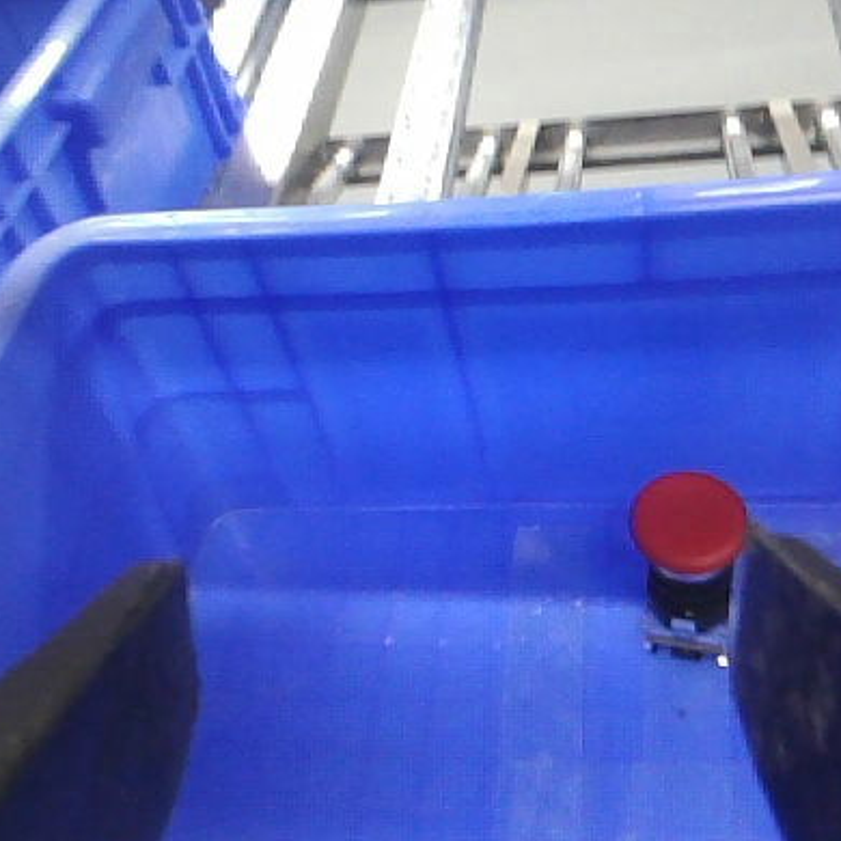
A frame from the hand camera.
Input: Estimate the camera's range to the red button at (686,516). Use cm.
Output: 35.2 cm
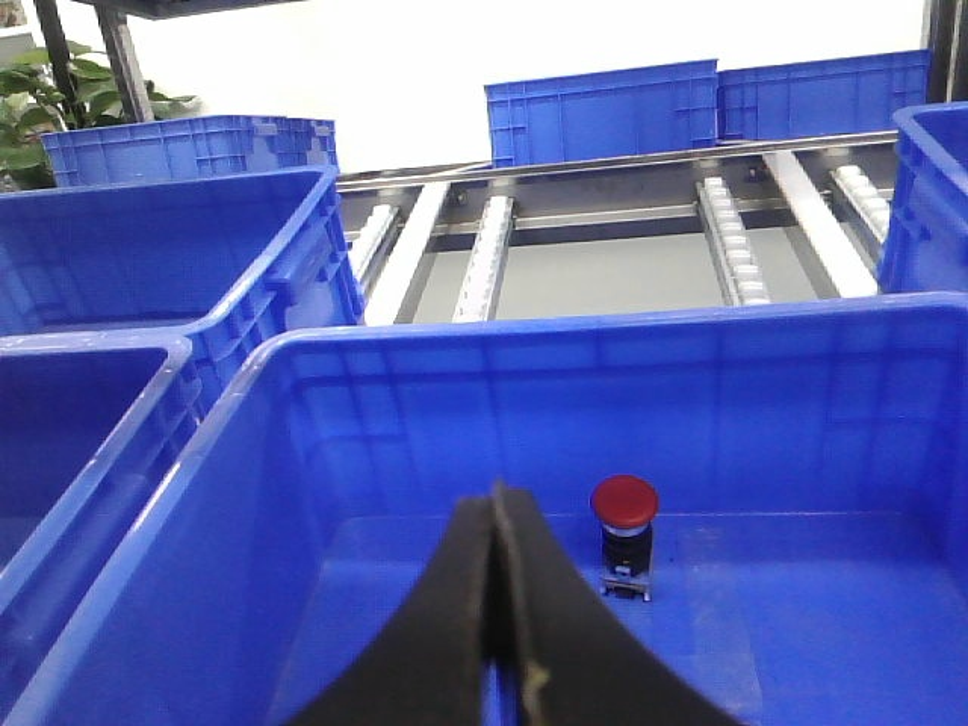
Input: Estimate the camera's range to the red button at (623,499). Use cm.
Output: 43.7 cm
